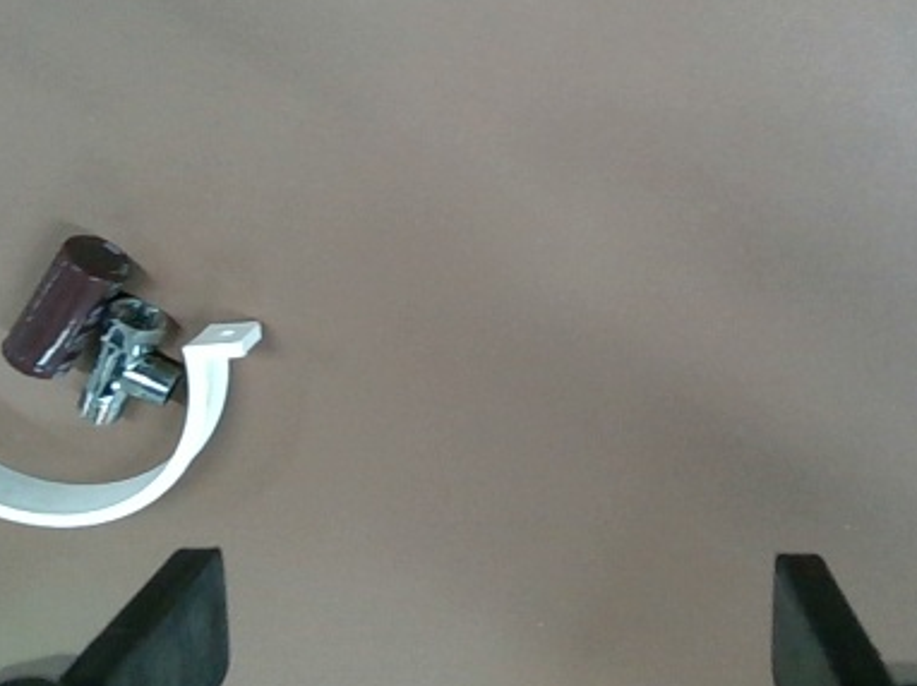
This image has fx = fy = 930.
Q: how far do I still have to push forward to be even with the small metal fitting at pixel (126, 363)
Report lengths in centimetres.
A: The small metal fitting at pixel (126, 363) lies ahead of the gripper tips, along the gripper axis, by 24.2 cm.
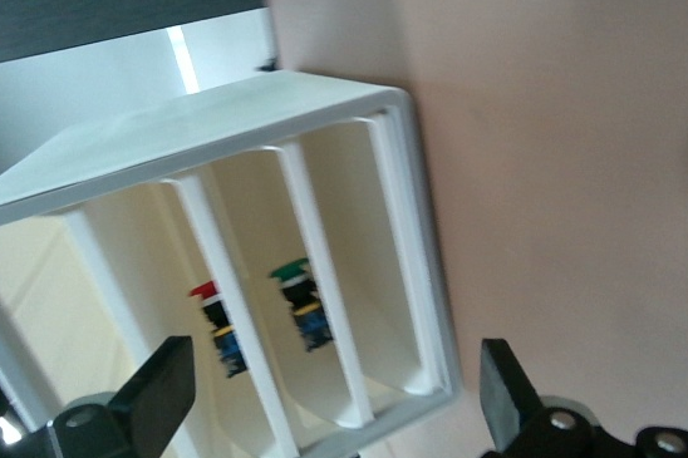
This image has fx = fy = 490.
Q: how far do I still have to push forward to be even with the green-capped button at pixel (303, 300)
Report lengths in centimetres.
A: The green-capped button at pixel (303, 300) lies ahead of the gripper tips, along the gripper axis, by 25.9 cm.
